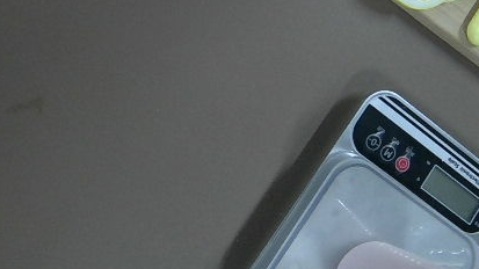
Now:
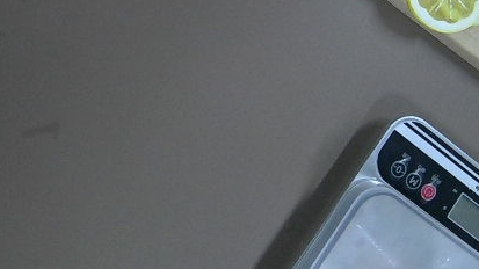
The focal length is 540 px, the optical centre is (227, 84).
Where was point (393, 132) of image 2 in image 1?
[368, 106]
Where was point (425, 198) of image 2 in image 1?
[399, 170]
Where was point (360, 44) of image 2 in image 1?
[336, 21]
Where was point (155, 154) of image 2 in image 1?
[137, 129]
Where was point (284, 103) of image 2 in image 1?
[263, 79]
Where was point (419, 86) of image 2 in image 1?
[394, 62]
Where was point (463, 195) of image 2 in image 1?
[436, 167]
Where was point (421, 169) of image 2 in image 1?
[395, 142]
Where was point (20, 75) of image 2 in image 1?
[3, 53]
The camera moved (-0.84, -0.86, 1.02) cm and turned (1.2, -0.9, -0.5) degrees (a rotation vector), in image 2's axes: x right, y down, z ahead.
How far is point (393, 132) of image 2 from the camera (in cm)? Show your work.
Match in image 1: (368, 106)
Lens distortion: small
Corrected for the turn = (368, 106) rotated by (-1.2, 0.9, 0.5) degrees = (377, 119)
Disparity in x = 377 - 393 = -16 px
Pixels from centre = 377 - 227 = 150 px
Depth = (focal length × move right - pixels from centre × move ahead) / disparity = (540 × (-0.84) - 150 × 1.02) / (-16) = (-453.6 - 153) / (-16) = -606.6 / (-16) = 37.9 cm
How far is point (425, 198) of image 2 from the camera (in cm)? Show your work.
Match in image 1: (399, 170)
Lens distortion: small
Corrected for the turn = (399, 170) rotated by (-1.2, 0.9, 0.5) degrees = (408, 184)
Disparity in x = 408 - 425 = -17 px
Pixels from centre = 408 - 227 = 181 px
Depth = (focal length × move right - pixels from centre × move ahead) / disparity = (540 × (-0.84) - 181 × 1.02) / (-17) = (-453.6 - 184.62) / (-17) = -638.22 / (-17) = 37.5 cm
